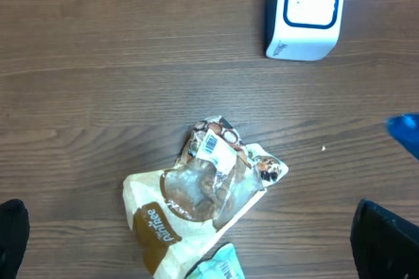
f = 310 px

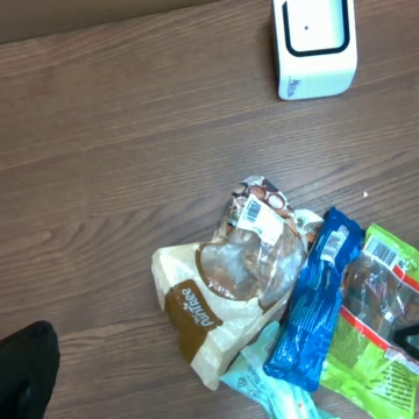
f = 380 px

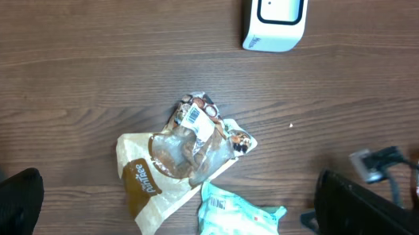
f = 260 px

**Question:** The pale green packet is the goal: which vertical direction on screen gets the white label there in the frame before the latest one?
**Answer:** down

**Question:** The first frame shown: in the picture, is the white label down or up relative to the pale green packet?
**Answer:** up

